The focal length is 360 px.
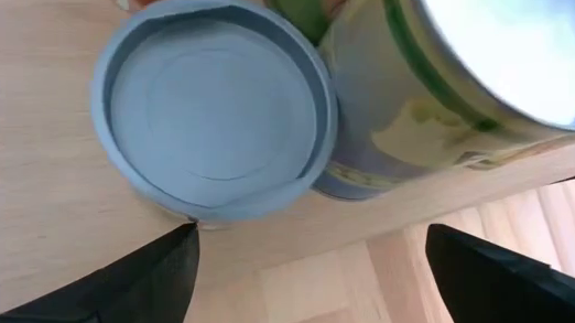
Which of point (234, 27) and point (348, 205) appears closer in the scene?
point (234, 27)

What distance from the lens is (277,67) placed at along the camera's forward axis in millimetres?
110

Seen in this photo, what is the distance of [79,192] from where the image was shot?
0.438 ft

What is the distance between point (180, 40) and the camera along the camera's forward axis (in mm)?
104

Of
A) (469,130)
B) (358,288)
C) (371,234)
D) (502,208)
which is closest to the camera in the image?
(469,130)

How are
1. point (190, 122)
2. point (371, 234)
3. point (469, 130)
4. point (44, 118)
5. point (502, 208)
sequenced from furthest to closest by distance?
point (502, 208) → point (371, 234) → point (44, 118) → point (190, 122) → point (469, 130)

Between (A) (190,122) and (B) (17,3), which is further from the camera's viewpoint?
(B) (17,3)

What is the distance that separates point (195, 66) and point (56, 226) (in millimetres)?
81

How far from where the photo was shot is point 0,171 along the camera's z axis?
0.13 meters

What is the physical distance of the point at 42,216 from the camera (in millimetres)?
128

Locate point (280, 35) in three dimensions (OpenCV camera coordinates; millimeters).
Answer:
(-2, -38, 109)

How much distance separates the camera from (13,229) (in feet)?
0.41

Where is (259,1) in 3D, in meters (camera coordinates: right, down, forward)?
(-0.014, -0.078, 0.177)

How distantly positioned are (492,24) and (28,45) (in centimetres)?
16.3

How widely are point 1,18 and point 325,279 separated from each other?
18.8 centimetres

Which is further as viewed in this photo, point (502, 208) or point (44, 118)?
point (502, 208)

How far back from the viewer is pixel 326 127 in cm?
10.6

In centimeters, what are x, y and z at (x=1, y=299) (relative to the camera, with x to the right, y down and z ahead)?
(-9.8, 4.7, 11.8)

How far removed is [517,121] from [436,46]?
0.074 feet

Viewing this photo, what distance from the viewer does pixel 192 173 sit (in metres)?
0.10

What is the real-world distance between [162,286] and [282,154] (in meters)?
0.05

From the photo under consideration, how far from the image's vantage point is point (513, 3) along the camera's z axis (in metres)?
0.08

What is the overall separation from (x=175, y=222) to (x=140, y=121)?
57 mm
